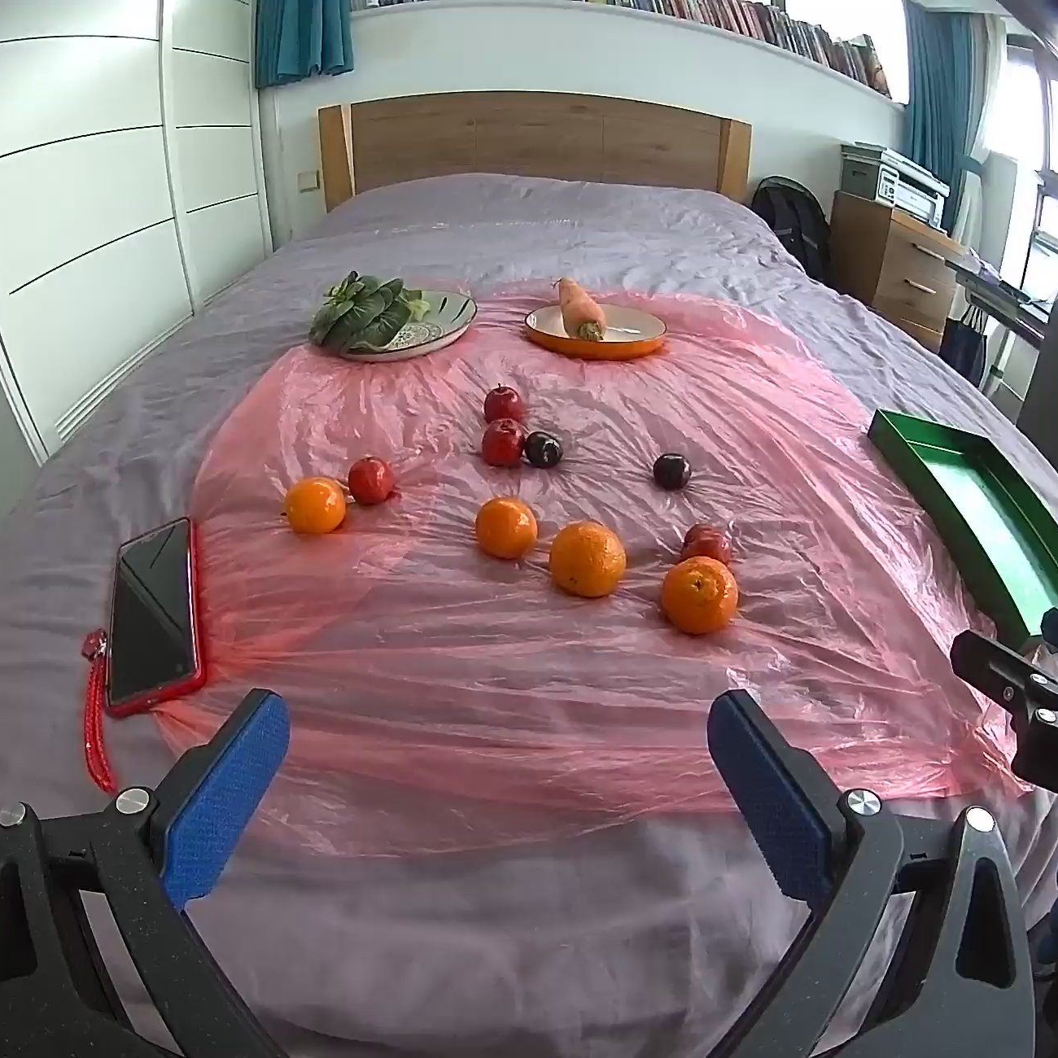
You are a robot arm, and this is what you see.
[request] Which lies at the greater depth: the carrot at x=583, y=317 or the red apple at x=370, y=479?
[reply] carrot
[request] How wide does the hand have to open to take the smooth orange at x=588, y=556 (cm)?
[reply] 4.3
